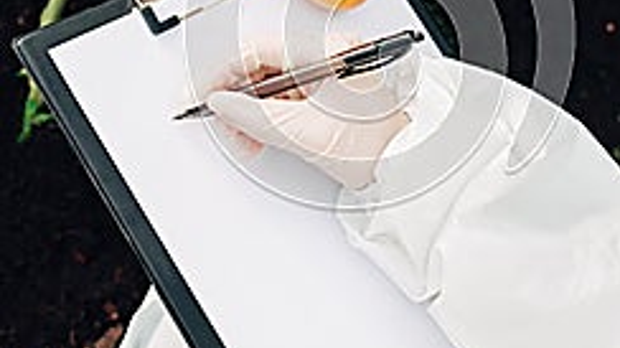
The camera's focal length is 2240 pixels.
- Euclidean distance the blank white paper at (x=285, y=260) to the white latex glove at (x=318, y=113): 79mm
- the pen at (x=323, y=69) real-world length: 139mm
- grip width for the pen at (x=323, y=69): 10mm
